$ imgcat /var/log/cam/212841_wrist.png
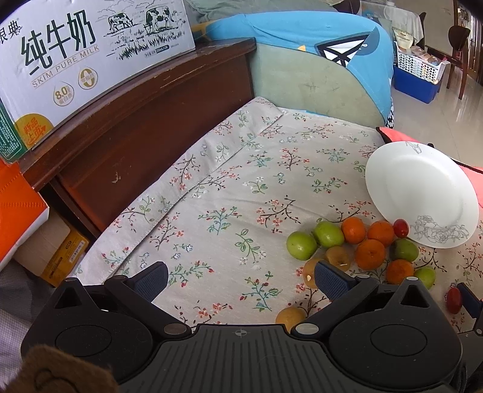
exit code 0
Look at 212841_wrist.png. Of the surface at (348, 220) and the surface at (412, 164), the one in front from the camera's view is the surface at (348, 220).
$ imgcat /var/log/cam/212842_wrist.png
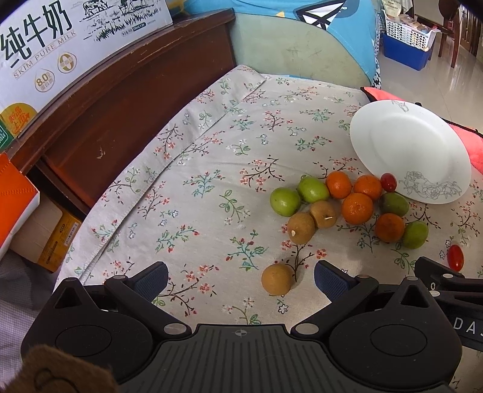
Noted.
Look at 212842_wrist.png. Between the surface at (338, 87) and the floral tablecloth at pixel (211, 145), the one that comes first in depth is the floral tablecloth at pixel (211, 145).
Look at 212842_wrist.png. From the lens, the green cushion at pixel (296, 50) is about 38.9cm away.
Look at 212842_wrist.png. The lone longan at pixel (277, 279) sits 18.7cm from the camera.
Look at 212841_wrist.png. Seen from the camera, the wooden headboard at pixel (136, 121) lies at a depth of 26.8cm.
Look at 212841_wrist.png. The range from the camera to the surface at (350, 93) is 38.5cm.
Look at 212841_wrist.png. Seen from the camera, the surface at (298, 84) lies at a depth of 44.0cm.
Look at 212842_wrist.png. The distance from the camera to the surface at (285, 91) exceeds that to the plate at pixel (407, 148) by 15.3cm.
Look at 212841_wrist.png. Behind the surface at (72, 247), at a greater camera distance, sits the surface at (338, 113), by 7.7cm.
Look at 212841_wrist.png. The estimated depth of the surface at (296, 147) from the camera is 38.1cm.
